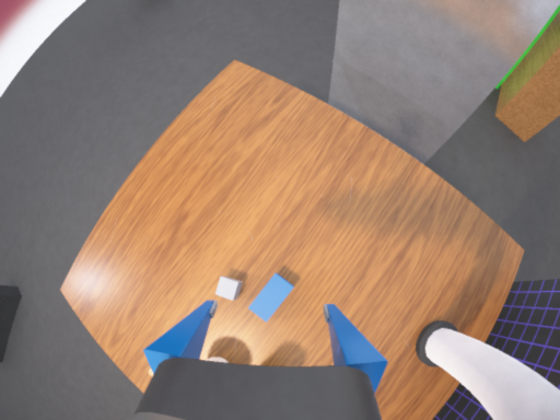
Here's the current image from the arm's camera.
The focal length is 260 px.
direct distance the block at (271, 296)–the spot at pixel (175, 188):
11.4 in.
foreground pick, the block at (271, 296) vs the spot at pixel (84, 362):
The block at (271, 296).
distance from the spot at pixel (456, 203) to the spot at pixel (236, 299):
18.5 in.
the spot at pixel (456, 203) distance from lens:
17.7 in.
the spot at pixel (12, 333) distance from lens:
42.5 in.
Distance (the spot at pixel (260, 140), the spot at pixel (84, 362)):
61.8 in.
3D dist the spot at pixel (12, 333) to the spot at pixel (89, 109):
72.7 in.
